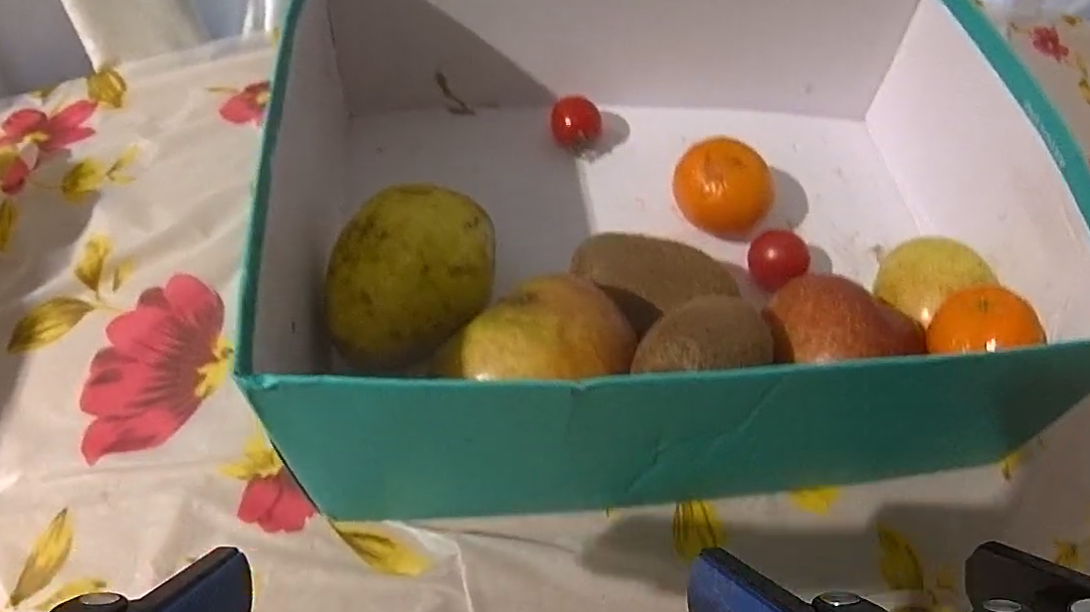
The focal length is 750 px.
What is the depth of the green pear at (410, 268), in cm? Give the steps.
Physical size ~ 7.2 cm
Endpoints: (334, 345), (476, 202)
Apparent size = sqrt((476 - 334)**2 + (345 - 202)**2) = 202 px
Depth = focal length * physical size / apparent size = 750 * 7.2 / 202 = 26.7 cm
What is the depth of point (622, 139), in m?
0.343
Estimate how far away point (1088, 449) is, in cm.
26.2
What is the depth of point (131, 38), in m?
0.358
